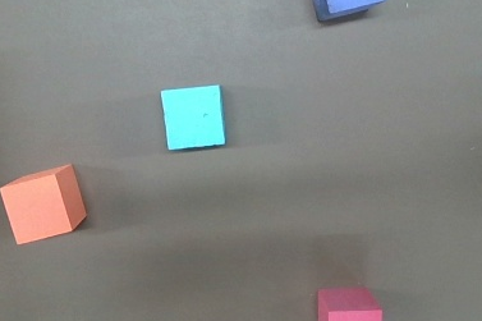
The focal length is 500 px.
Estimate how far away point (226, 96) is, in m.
0.552
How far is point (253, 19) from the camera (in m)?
0.539
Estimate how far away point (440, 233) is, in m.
0.581
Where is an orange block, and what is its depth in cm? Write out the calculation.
Location: (44, 205)
Edge pixels: (8, 215), (79, 194)
Apparent size = sqrt((79 - 8)^2 + (215 - 194)^2) = 74 px
True size: about 7.6 cm
Distance from the camera = focal length * true size / apparent size = 500 * 7.6 / 74 = 51.4 cm
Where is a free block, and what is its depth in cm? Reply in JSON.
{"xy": [345, 308], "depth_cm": 53.8}
